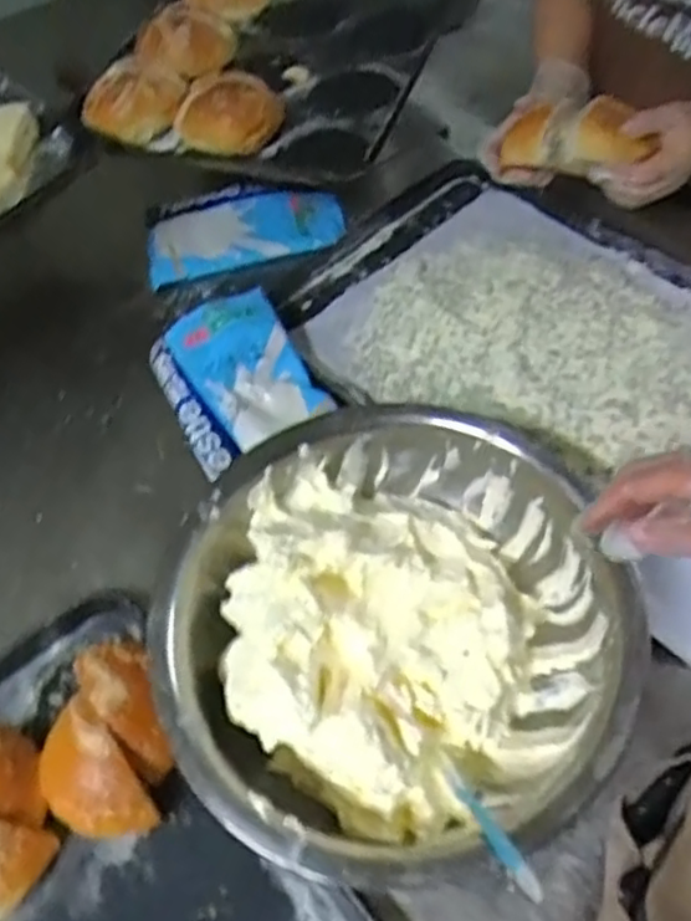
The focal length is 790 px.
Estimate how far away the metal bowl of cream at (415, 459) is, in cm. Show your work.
Opposite edges: (146, 643), (648, 643)
Actual span: about 40.9 cm
Span in the image = 648 - 146 = 502 px
Depth = focal length * actual span / span in the image = 790 * 40.9 / 502 = 64.4 cm
